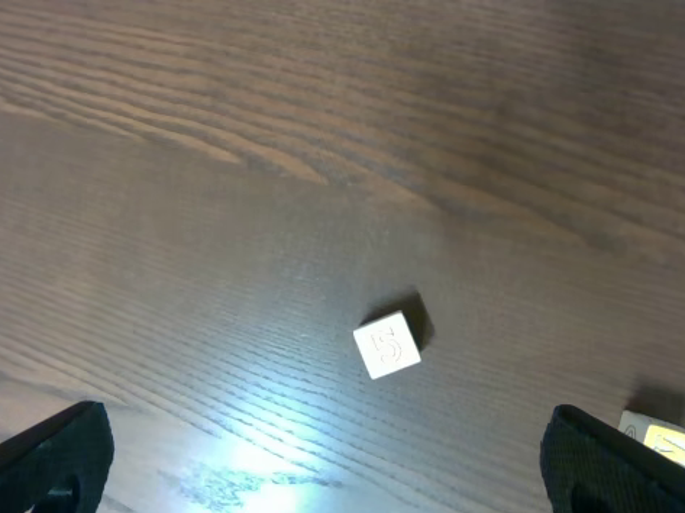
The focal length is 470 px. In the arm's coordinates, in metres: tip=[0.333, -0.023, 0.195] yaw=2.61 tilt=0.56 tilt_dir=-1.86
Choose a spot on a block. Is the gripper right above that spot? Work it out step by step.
Block: at (387, 347)
Going straight down, the gripper lands at: (366, 346)
Offset right in the image ≈ 0.012 m
Offset up in the image ≈ 0.000 m
Image right, in the arm's axes = (cos(yaw), sin(yaw)) = (cos(2.61), sin(2.61)) = (-0.862, 0.507)
Image up, in the arm's axes = (-sin(yaw), cos(yaw)) = (-0.507, -0.862)
Move = offset right · image right + offset up · image up = 0.012 · (-0.862, 0.507) + 0.000 · (-0.507, -0.862) = (-0.010, 0.006) m
New position = tip + move = (0.333, -0.023) + (-0.010, 0.006) = (0.323, -0.017) m
Distance to move = √((-0.010)² + 0.006²) = 0.012 m
Lined up (within 0.02 m)? 0.012 < 0.02, so yes
